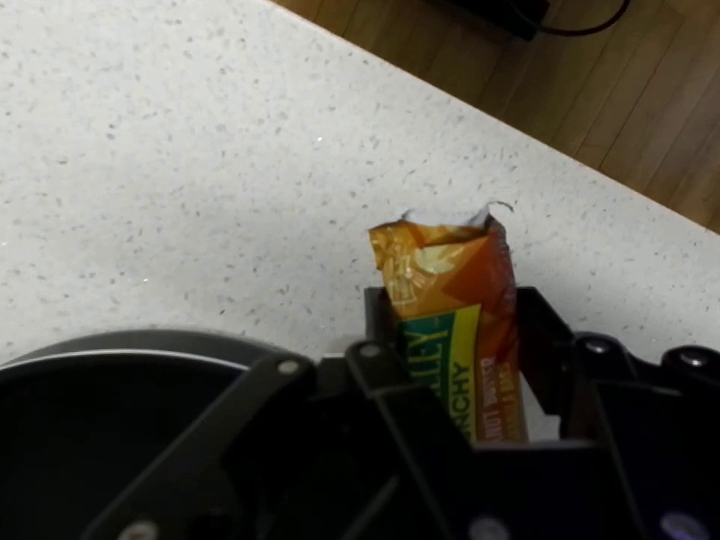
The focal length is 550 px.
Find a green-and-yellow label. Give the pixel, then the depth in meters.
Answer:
(443, 353), 0.155 meters

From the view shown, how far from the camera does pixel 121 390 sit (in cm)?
25.7

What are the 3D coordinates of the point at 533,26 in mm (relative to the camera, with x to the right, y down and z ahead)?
(315, -443, 995)

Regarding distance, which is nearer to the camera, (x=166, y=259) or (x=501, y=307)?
(x=501, y=307)

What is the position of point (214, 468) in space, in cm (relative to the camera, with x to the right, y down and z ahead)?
(-2.4, 3.3, 9.0)

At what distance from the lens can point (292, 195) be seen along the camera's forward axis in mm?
244

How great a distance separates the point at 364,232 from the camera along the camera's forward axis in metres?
0.252

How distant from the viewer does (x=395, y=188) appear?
24.7 centimetres

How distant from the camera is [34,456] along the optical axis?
261 millimetres

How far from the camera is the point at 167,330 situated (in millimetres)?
233

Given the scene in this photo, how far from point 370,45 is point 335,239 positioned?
89.6cm

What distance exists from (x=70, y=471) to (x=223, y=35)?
217 millimetres

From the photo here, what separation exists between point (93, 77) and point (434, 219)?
15.8cm

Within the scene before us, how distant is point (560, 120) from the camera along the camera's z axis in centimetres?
111.4

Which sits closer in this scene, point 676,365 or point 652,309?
point 676,365

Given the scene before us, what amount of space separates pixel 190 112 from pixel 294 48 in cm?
5.1

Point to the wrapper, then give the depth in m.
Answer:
(460, 281), 0.153 m

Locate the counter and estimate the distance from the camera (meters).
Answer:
(167,187), 0.239 meters

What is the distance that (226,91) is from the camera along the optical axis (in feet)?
0.753
